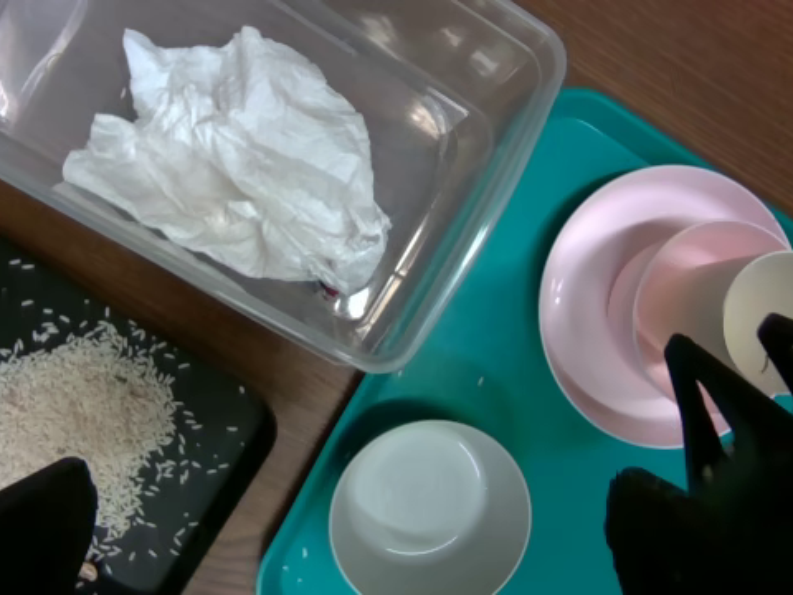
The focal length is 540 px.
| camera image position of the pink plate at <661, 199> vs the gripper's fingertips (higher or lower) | higher |
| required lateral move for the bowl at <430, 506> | right |
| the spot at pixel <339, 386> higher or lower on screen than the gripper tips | higher |
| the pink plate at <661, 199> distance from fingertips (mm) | 352 |
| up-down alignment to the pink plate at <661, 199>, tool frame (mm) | down 26 |
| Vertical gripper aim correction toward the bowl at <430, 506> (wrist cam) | down |
